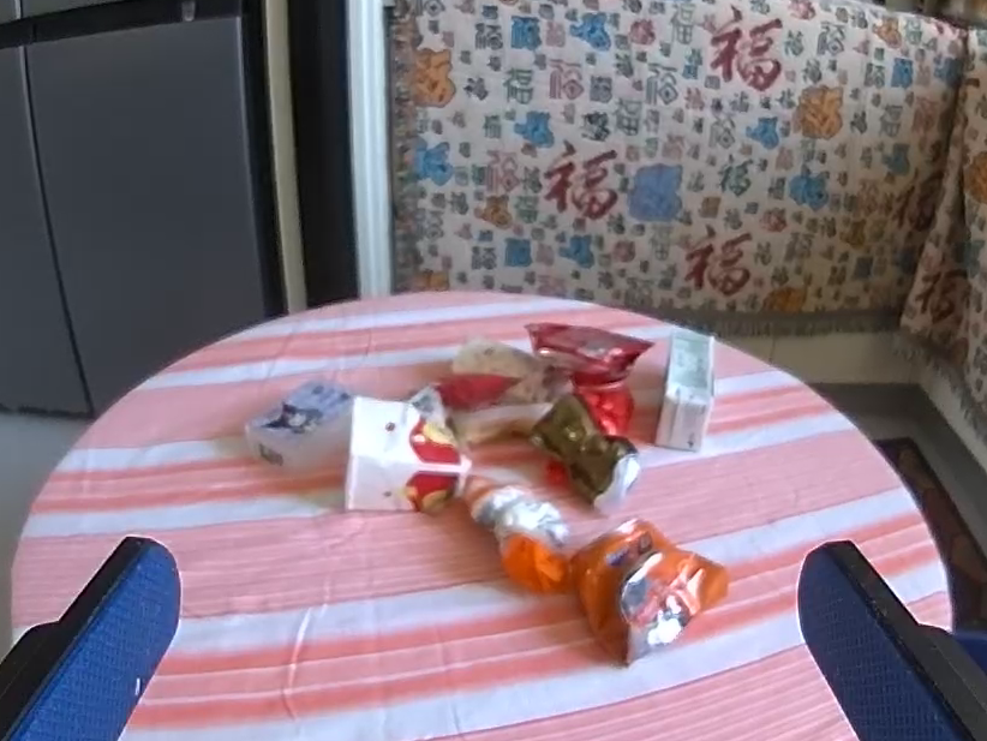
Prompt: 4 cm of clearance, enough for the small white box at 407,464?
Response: No.

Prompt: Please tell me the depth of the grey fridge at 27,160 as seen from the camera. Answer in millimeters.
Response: Approximately 1122 mm.

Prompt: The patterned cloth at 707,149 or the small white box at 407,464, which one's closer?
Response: The small white box.

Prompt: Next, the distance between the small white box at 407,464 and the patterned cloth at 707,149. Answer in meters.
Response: Approximately 0.850 m.

